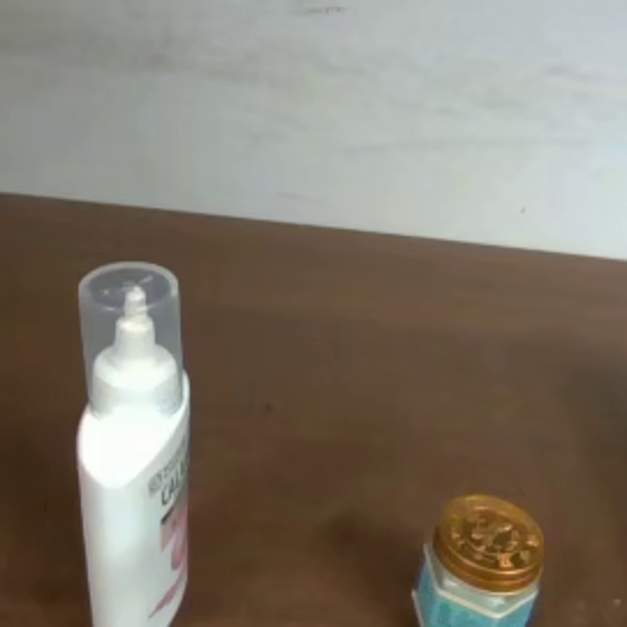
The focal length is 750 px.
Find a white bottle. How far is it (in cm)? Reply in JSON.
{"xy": [135, 419], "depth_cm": 22.6}
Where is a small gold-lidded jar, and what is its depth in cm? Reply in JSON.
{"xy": [475, 593], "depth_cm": 26.4}
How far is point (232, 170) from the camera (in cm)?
61.9
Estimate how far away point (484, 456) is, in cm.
38.9
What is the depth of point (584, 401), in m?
0.443
